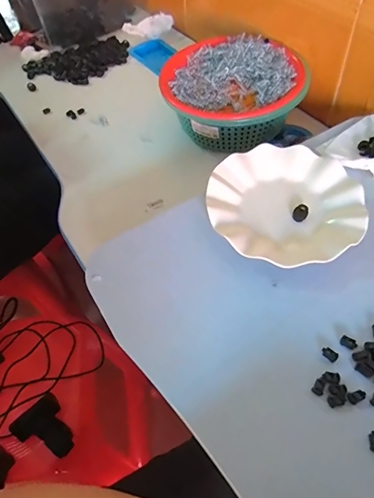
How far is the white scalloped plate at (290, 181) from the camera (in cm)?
46.2
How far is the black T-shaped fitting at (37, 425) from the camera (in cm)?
55.9
